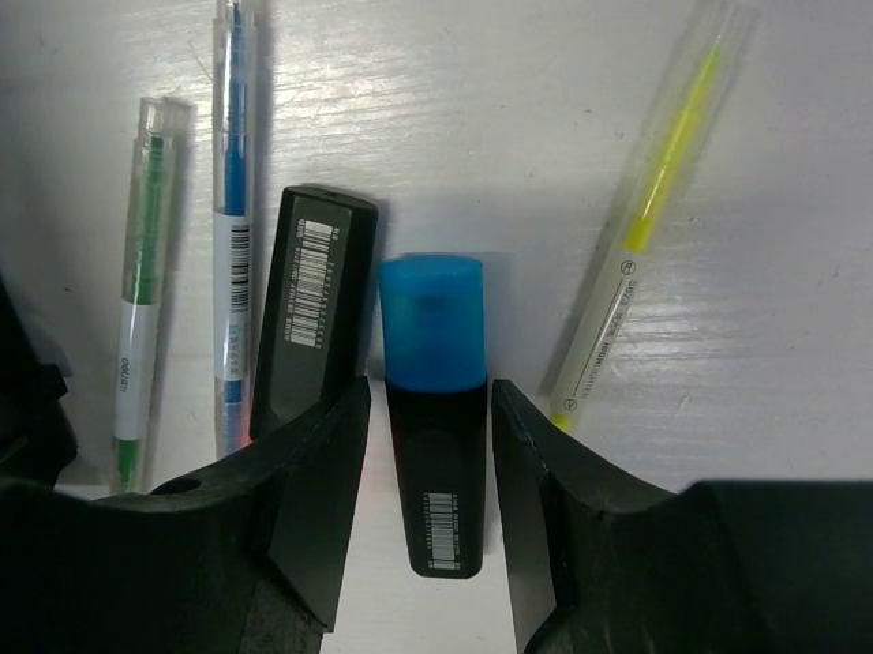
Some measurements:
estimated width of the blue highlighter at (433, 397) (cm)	2.5
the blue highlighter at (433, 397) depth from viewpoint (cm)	13.5
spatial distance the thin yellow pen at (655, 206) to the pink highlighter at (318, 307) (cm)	8.6
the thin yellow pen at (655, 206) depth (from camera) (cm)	12.8
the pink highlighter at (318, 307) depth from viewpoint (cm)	13.5
